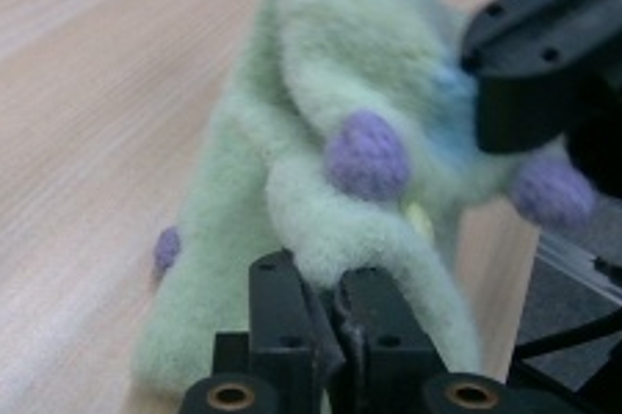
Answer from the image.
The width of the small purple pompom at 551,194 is 15 mm.
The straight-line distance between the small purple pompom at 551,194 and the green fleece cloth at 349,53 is 48 mm.
